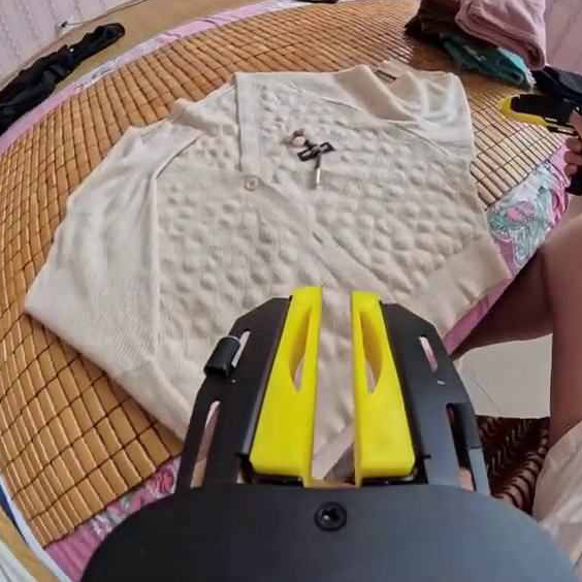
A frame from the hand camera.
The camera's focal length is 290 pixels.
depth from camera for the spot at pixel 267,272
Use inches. 14 inches
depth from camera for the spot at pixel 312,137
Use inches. 17 inches
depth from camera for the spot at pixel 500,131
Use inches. 18 inches
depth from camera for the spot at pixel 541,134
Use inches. 18 inches
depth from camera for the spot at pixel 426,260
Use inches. 13 inches
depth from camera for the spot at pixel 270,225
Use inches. 15 inches
